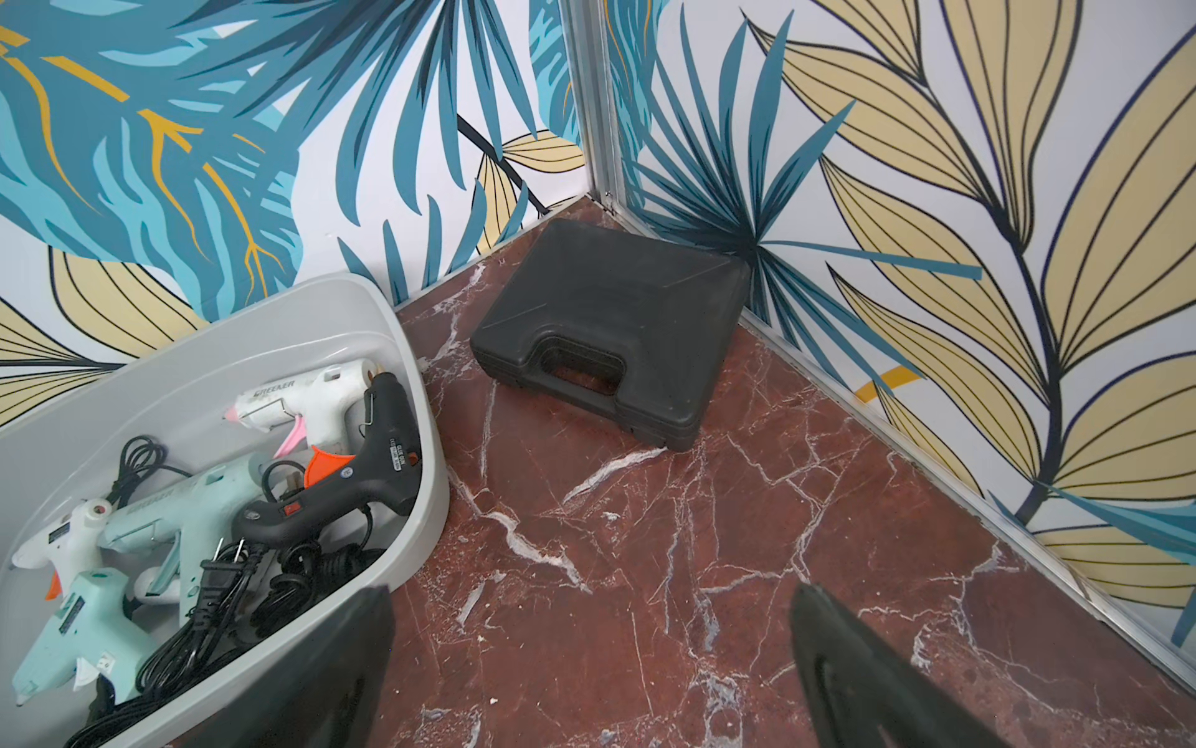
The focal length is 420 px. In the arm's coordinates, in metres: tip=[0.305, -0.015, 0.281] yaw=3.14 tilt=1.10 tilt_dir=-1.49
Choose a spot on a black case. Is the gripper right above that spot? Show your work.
Black case: at (620, 307)
Going straight down, the gripper lands at: (651, 668)
Offset right in the picture ≈ -0.004 m
Offset up in the picture ≈ 0.265 m
Picture right, in the arm's axes = (cos(yaw), sin(yaw)) = (cos(3.14), sin(3.14)) = (-1.000, 0.002)
Picture up, in the arm's axes = (-sin(yaw), cos(yaw)) = (-0.002, -1.000)
Move = offset right × picture right + offset up × picture up = -0.004 × (-1.000, 0.002) + 0.265 × (-0.002, -1.000) = (0.003, -0.265) m
Goal = tip + move = (0.305, -0.015) + (0.003, -0.265) = (0.308, -0.280) m
Distance to move = √(0.003² + (-0.265)²) = 0.265 m
Lined up (within 0.02 m)? 0.265 ≥ 0.02, so no
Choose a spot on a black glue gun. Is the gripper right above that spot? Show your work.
Black glue gun: at (380, 476)
Going straight down, the gripper lands at: (651, 668)
Offset right in the picture ≈ -0.226 m
Offset up in the picture ≈ 0.130 m
Picture right, in the arm's axes = (cos(yaw), sin(yaw)) = (cos(3.14), sin(3.14)) = (-1.000, 0.002)
Picture up, in the arm's axes = (-sin(yaw), cos(yaw)) = (-0.002, -1.000)
Move = offset right × picture right + offset up × picture up = -0.226 × (-1.000, 0.002) + 0.130 × (-0.002, -1.000) = (0.226, -0.130) m
Goal = tip + move = (0.305, -0.015) + (0.226, -0.130) = (0.531, -0.145) m
Distance to move = √(0.226² + (-0.130)²) = 0.261 m
Lined up (within 0.02 m)? 0.261 ≥ 0.02, so no
